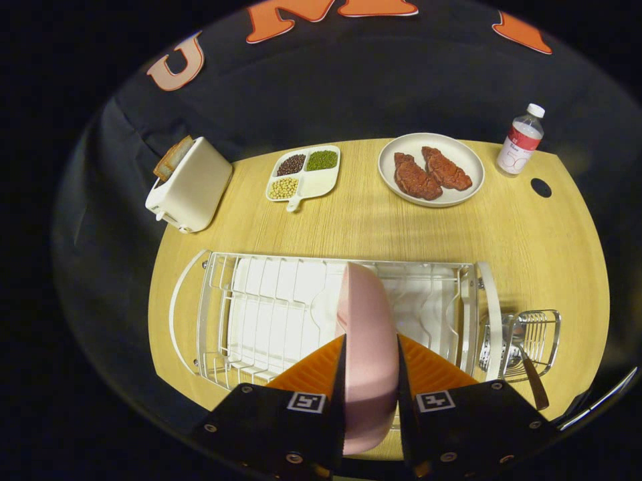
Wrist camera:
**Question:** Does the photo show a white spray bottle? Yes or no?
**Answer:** no

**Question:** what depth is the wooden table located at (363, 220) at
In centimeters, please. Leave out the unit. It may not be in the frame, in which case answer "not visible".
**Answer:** 33.5

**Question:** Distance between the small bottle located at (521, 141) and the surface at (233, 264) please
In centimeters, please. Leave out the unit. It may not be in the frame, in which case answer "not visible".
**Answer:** 53.8

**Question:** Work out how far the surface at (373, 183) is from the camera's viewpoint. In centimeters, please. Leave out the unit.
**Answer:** 36.2

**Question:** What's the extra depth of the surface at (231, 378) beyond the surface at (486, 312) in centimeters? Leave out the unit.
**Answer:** 8.8

